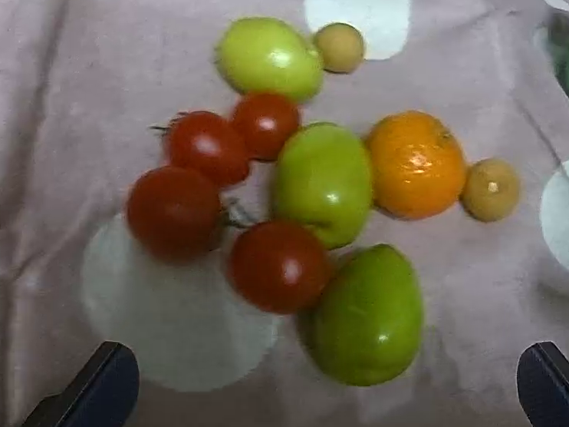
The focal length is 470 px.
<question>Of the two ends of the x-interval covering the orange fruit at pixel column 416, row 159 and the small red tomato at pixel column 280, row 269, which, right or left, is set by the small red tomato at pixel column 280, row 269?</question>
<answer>left</answer>
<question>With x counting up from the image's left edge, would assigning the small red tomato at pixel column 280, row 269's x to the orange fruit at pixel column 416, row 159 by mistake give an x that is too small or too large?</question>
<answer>too small</answer>
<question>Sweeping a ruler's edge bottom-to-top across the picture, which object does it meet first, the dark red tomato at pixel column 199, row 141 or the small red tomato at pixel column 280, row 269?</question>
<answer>the small red tomato</answer>
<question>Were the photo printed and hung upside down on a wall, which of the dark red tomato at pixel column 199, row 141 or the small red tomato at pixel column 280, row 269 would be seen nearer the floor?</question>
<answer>the dark red tomato</answer>
